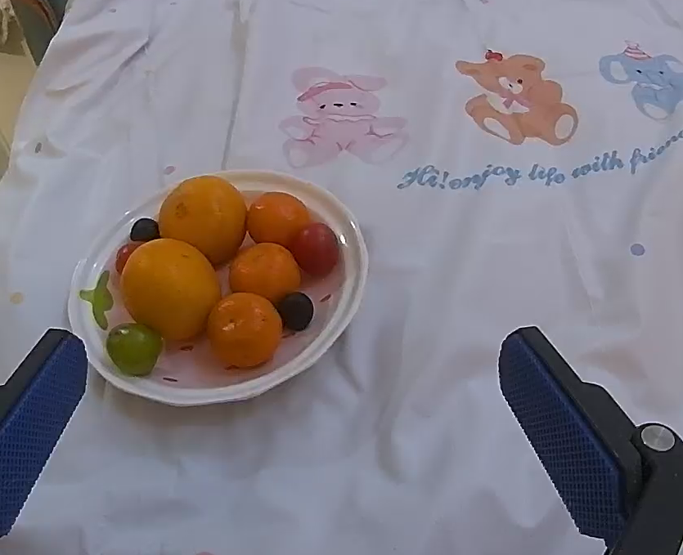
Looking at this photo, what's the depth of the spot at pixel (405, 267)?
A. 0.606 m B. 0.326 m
B
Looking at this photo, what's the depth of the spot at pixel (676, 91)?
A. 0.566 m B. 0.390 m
B
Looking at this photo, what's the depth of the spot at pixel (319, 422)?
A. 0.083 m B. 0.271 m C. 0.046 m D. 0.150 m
B
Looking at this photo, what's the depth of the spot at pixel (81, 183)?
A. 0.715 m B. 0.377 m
B
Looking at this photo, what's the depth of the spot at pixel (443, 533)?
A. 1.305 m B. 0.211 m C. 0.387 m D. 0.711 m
B
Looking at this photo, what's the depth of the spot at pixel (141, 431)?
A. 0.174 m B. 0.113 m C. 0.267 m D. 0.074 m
C
